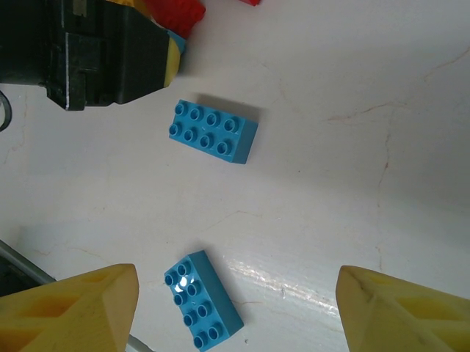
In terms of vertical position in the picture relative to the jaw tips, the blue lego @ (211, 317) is further down.
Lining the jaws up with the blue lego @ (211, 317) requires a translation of 1.8 cm to the left and 10.7 cm down.
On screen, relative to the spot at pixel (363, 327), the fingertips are higher.
